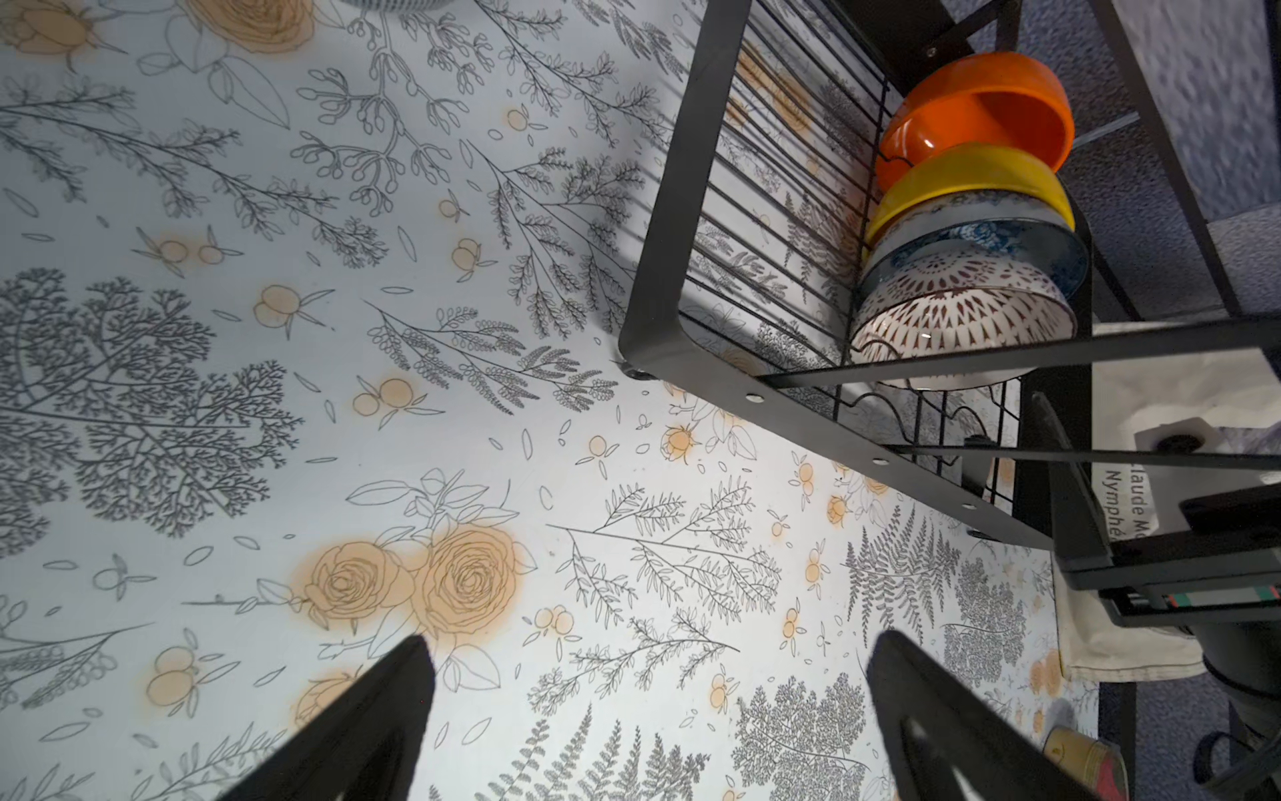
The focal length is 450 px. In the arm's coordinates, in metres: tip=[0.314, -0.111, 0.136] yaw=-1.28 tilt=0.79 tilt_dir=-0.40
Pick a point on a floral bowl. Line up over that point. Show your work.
Floral bowl: at (967, 298)
Spot straight below the gripper: (499, 552)
Gap right in the picture ≈ 0.213 m
Gap up in the picture ≈ 0.114 m
Picture right, in the arm's axes = (cos(yaw), sin(yaw)) = (cos(-1.28), sin(-1.28)) = (0.287, -0.958)
Picture up, in the arm's axes = (-sin(yaw), cos(yaw)) = (0.958, 0.287)
Move = gap right × picture right + gap up × picture up = 0.213 × (0.287, -0.958) + 0.114 × (0.958, 0.287) = (0.170, -0.171) m
New position = tip + move = (0.314, -0.111) + (0.170, -0.171) = (0.484, -0.282) m
Distance to move = √(0.170² + (-0.171)²) = 0.241 m
Lined up to begin with (within 0.02 m)? 0.241 ≥ 0.02, so no
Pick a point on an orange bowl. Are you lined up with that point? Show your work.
Orange bowl: at (994, 98)
Spot straight below the gripper: (499, 552)
Gap right in the picture ≈ 0.272 m
Gap up in the picture ≈ 0.245 m
Picture right, in the arm's axes = (cos(yaw), sin(yaw)) = (cos(-1.28), sin(-1.28)) = (0.287, -0.958)
Picture up, in the arm's axes = (-sin(yaw), cos(yaw)) = (0.958, 0.287)
Move = gap right × picture right + gap up × picture up = 0.272 × (0.287, -0.958) + 0.245 × (0.958, 0.287) = (0.313, -0.190) m
New position = tip + move = (0.314, -0.111) + (0.313, -0.190) = (0.627, -0.301) m
Distance to move = √(0.313² + (-0.190)²) = 0.366 m
Lined up (within 0.02 m)? 0.366 ≥ 0.02, so no
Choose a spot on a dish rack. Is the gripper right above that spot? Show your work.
Dish rack: at (802, 76)
Spot straight below the gripper: (499, 552)
Gap right in the picture ≈ 0.198 m
Gap up in the picture ≈ 0.287 m
Picture right, in the arm's axes = (cos(yaw), sin(yaw)) = (cos(-1.28), sin(-1.28)) = (0.287, -0.958)
Picture up, in the arm's axes = (-sin(yaw), cos(yaw)) = (0.958, 0.287)
Move = gap right × picture right + gap up × picture up = 0.198 × (0.287, -0.958) + 0.287 × (0.958, 0.287) = (0.332, -0.107) m
New position = tip + move = (0.314, -0.111) + (0.332, -0.107) = (0.646, -0.218) m
Distance to move = √(0.332² + (-0.107)²) = 0.349 m
Lined up (within 0.02 m)? 0.349 ≥ 0.02, so no
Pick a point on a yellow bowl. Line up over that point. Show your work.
Yellow bowl: at (976, 165)
Spot straight below the gripper: (499, 552)
Gap right in the picture ≈ 0.226 m
Gap up in the picture ≈ 0.186 m
Picture right, in the arm's axes = (cos(yaw), sin(yaw)) = (cos(-1.28), sin(-1.28)) = (0.287, -0.958)
Picture up, in the arm's axes = (-sin(yaw), cos(yaw)) = (0.958, 0.287)
Move = gap right × picture right + gap up × picture up = 0.226 × (0.287, -0.958) + 0.186 × (0.958, 0.287) = (0.243, -0.163) m
New position = tip + move = (0.314, -0.111) + (0.243, -0.163) = (0.557, -0.274) m
Distance to move = √(0.243² + (-0.163)²) = 0.293 m
Lined up to begin with (within 0.02 m)? 0.293 ≥ 0.02, so no
